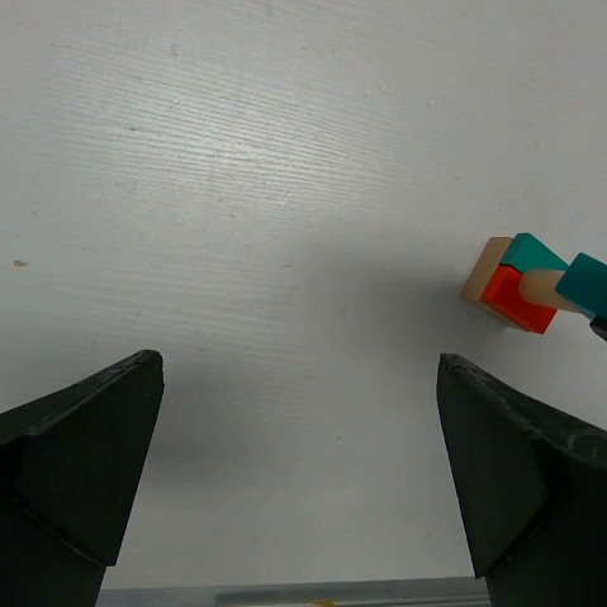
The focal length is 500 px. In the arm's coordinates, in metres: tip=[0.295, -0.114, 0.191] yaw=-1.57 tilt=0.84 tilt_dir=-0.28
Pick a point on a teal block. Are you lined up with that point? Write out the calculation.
Teal block: at (596, 287)
Where the gripper would land if it went straight down: (225, 309)
Error right in the image ≈ 0.183 m
Error up in the image ≈ 0.018 m
Image right, in the arm's axes = (cos(yaw), sin(yaw)) = (cos(-1.57), sin(-1.57)) = (0.001, -1.000)
Image up, in the arm's axes = (-sin(yaw), cos(yaw)) = (1.000, 0.001)
Move = error right × image right + error up × image up = 0.183 × (0.001, -1.000) + 0.018 × (1.000, 0.001) = (0.018, -0.183) m
Goal = tip + move = (0.295, -0.114) + (0.018, -0.183) = (0.313, -0.297) m
Distance to move = √(0.018² + (-0.183)²) = 0.184 m
Lined up (within 0.02 m)? 0.184 ≥ 0.02, so no
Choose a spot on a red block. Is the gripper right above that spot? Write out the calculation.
Red block: at (499, 295)
Where the gripper would land if it went straight down: (225, 309)
Error right in the image ≈ 0.175 m
Error up in the image ≈ 0.009 m
Image right, in the arm's axes = (cos(yaw), sin(yaw)) = (cos(-1.57), sin(-1.57)) = (0.001, -1.000)
Image up, in the arm's axes = (-sin(yaw), cos(yaw)) = (1.000, 0.001)
Move = error right × image right + error up × image up = 0.175 × (0.001, -1.000) + 0.009 × (1.000, 0.001) = (0.009, -0.175) m
Goal = tip + move = (0.295, -0.114) + (0.009, -0.175) = (0.304, -0.289) m
Distance to move = √(0.009² + (-0.175)²) = 0.175 m
Lined up (within 0.02 m)? 0.175 ≥ 0.02, so no
